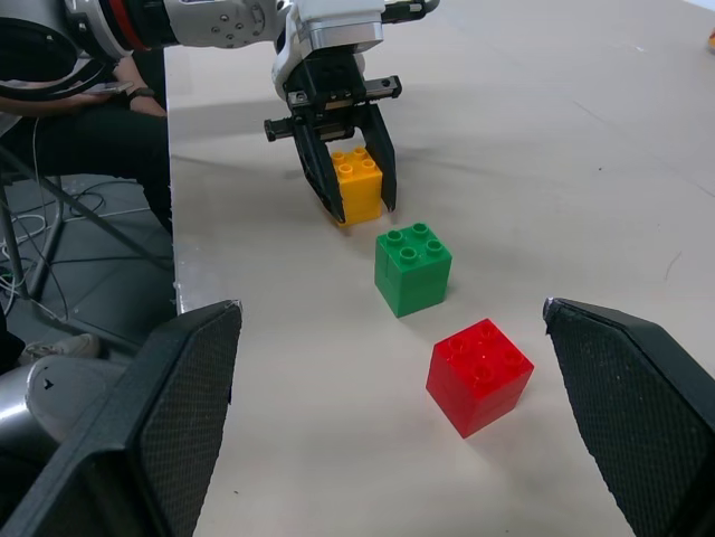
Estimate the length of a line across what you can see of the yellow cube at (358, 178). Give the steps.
Physical size ~ 4.7 cm
Edges: (355, 149), (363, 221)
Size in pixels = sqrt((363 - 355)**2 + (221 - 149)**2) = 72 px
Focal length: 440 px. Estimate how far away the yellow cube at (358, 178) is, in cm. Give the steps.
Distance from the camera = focal length * physical size / size in pixels = 440 * 4.7 / 72 = 28.7 cm
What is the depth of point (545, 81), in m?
0.45
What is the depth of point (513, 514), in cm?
16.8
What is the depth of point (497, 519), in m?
0.17
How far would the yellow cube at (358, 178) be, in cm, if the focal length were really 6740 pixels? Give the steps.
Distance from the camera = focal length * physical size / size in pixels = 6740 * 4.7 / 72 = 440.0 cm
